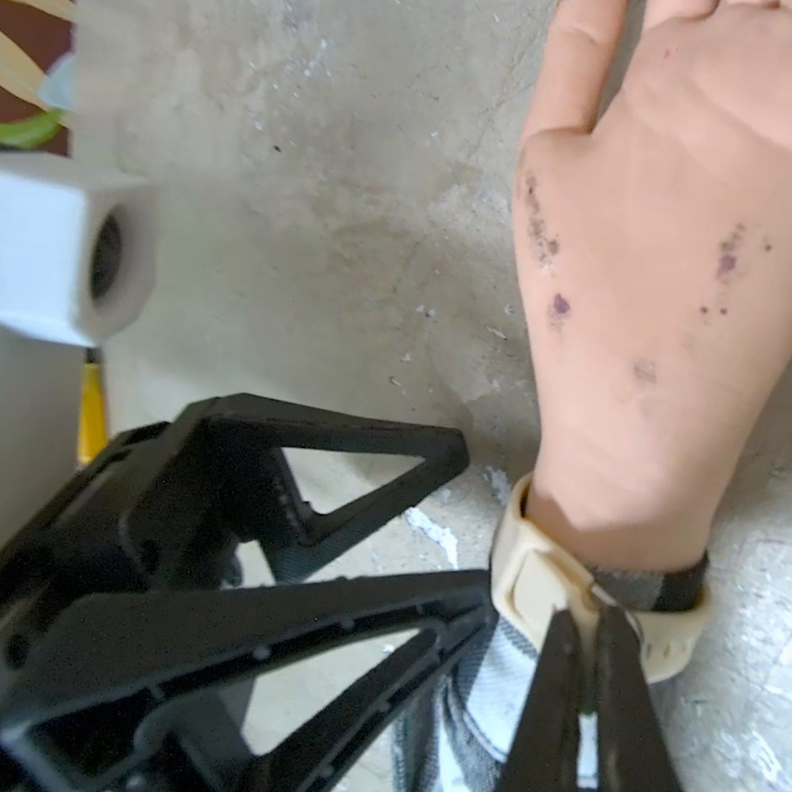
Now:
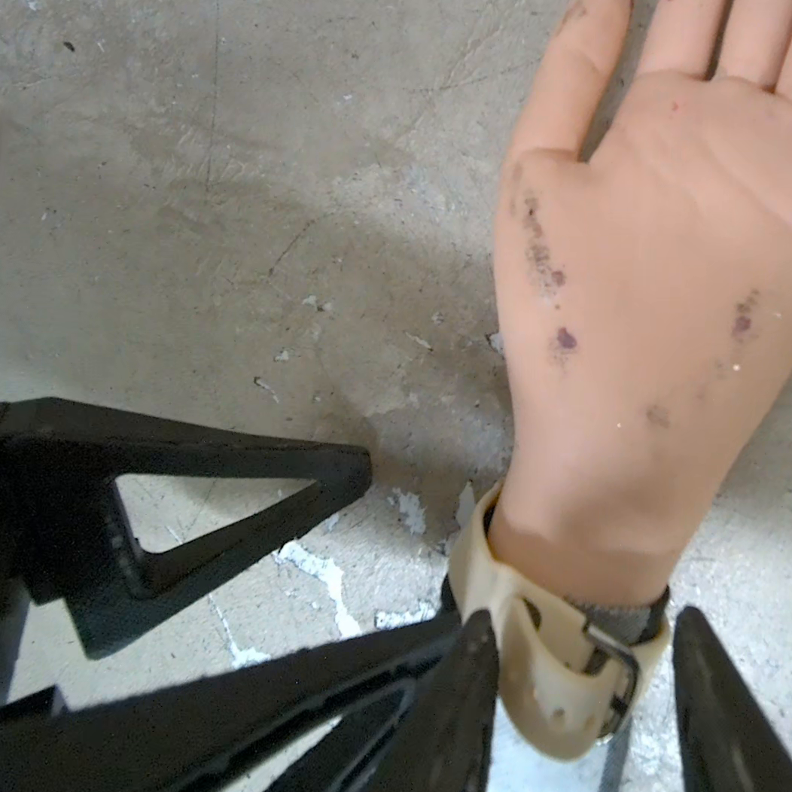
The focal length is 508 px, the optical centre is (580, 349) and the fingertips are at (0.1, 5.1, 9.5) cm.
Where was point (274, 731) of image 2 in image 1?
[306, 635]
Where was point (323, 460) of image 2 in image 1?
[424, 438]
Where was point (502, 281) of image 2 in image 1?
[517, 260]
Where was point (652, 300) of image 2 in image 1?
[632, 250]
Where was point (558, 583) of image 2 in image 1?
[571, 541]
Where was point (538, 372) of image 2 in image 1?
[542, 340]
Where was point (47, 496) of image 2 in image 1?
[234, 461]
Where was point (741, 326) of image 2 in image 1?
[726, 266]
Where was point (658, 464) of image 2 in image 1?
[649, 420]
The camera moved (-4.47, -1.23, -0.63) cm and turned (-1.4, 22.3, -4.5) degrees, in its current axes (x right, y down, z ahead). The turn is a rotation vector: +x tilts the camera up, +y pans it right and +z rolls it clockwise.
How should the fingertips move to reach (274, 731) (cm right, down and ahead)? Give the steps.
Match in image 1: (306, 635)
Lens distortion: small
Corrected for the turn = (306, 635) rotated by (1.4, -22.3, 4.5) degrees = (-66, 688)
Shift in x = -66 - 274 = -340 px
Pixels from centre = -66 - 580 = -646 px
Depth = (focal length * move right - pixels from centre * move ahead) / shift = (508 * (-4.47) - (-646) * (-0.63)) / (-340) = (-2270.76 - 406.98) / (-340) = -2677.74 / (-340) = 7.9 cm
Right of the camera: about -4.8 cm
Down from the camera: about 5.5 cm
From the fingertips = (right, down, depth) - fingertips = (-4.8, 5.5, 7.9) - (0.1, 5.1, 9.5) = (-4.9, 0.4, -1.6) cm
If I closed now, would that point be between the fingertips? maybe
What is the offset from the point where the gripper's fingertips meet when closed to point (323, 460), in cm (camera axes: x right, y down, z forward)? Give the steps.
Match in image 1: (424, 438)
Lens distortion: small
Corrected for the turn = (424, 438) rotated by (1.4, -22.3, 4.5) degrees = (156, 420)
Shift in x = 156 - 323 = -167 px
Pixels from centre = 156 - 580 = -424 px
Depth = (focal length * move right - pixels from centre * move ahead) / shift = (508 * (-4.47) - (-424) * (-0.63)) / (-167) = (-2270.76 - 267.12) / (-167) = -2537.88 / (-167) = 15.2 cm
Right of the camera: about -7.7 cm
Down from the camera: about 3.1 cm
From the fingertips = (right, down, depth) - fingertips = (-7.7, 3.1, 15.2) - (0.1, 5.1, 9.5) = (-7.8, -2.0, 5.7) cm
If I closed now, would that point be between the fingertips? no
